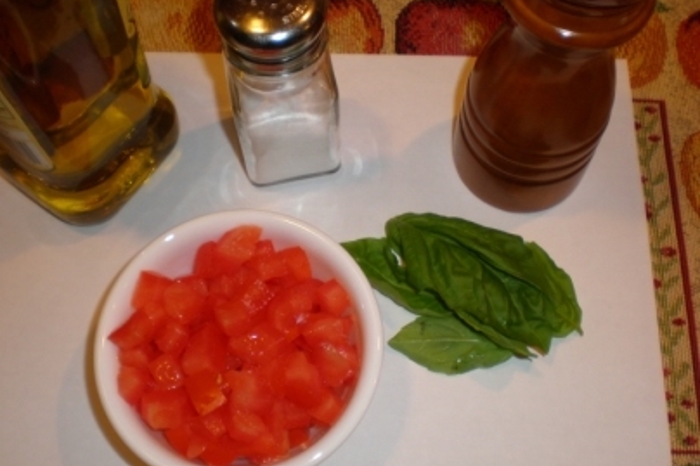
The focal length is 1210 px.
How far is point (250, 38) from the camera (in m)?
0.388
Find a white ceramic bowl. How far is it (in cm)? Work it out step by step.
Pixel: (181, 262)
Edges: (132, 449), (337, 245)
Size in pixels = √((337 - 132)² + (449 - 245)²) = 289 px
Real size ≈ 9.6 cm
Depth = focal length · real size / size in pixels = 1210 · 9.6 / 289 = 40.2 cm
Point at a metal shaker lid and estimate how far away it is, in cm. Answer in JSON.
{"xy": [271, 9], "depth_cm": 39.0}
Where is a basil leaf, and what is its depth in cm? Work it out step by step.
Pixel: (487, 279)
Edges: (387, 224), (576, 330)
Size in pixels = √((576 - 387)² + (330 - 224)²) = 217 px
Real size ≈ 7.6 cm
Depth = focal length · real size / size in pixels = 1210 · 7.6 / 217 = 42.4 cm
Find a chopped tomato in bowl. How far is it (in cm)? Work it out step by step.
Pixel: (239, 349)
Edges: (115, 425), (361, 276)
Size in pixels = √((361 - 115)² + (425 - 276)²) = 288 px
Real size ≈ 9.5 cm
Depth = focal length · real size / size in pixels = 1210 · 9.5 / 288 = 39.9 cm
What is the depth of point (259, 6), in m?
0.391
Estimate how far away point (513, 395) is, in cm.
43.1
